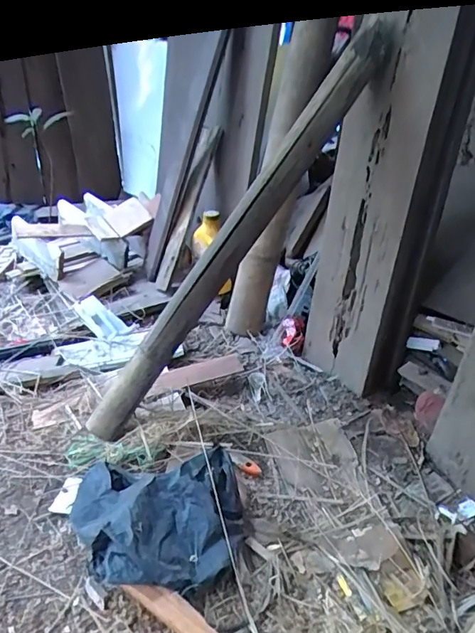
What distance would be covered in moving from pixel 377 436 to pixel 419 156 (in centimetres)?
47.2

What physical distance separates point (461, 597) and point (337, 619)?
18.1cm

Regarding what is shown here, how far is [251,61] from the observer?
113.1cm

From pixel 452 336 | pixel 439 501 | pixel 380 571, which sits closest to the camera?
pixel 380 571

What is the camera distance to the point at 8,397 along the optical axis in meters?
0.93

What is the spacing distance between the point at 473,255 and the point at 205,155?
2.239ft

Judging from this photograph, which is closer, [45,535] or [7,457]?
[45,535]

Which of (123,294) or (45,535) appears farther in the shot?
(123,294)

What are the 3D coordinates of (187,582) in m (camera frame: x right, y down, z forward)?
(-0.060, 0.316, 0.584)

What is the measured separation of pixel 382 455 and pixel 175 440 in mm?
347

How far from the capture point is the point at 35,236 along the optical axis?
1225mm

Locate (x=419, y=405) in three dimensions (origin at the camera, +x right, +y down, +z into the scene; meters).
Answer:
(0.336, 0.165, 0.909)

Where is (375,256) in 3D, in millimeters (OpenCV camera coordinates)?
(248, -108, 880)

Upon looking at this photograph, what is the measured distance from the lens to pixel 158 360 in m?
0.80

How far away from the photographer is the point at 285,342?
1.09m

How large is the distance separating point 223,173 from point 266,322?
1.394ft

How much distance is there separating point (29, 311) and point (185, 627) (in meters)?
0.90

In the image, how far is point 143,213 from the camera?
142.1 centimetres

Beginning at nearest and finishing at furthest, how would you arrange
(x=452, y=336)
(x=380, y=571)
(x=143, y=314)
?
(x=380, y=571) → (x=452, y=336) → (x=143, y=314)

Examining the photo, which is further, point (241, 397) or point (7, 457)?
point (241, 397)

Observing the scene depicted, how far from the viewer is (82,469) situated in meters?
0.79

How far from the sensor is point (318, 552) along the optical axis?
2.177ft

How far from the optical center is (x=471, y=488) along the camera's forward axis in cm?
74.9
